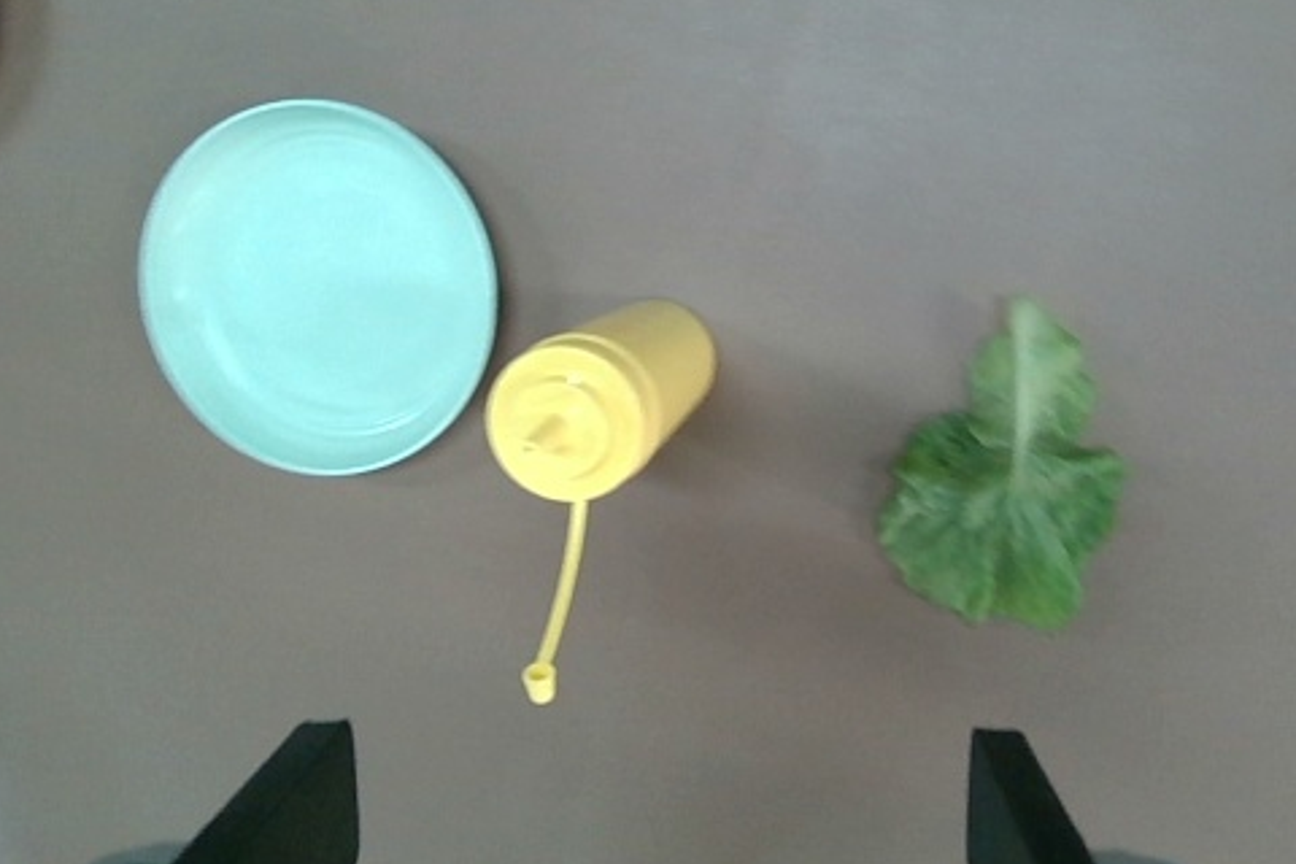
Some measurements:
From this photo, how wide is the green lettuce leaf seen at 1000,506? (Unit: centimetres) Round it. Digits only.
11

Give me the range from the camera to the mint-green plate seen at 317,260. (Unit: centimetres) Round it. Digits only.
56

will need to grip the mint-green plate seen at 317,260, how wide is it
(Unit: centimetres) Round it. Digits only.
20

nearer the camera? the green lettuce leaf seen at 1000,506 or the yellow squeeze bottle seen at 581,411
yellow squeeze bottle

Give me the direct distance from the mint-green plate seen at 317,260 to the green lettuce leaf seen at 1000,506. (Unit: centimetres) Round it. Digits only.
38

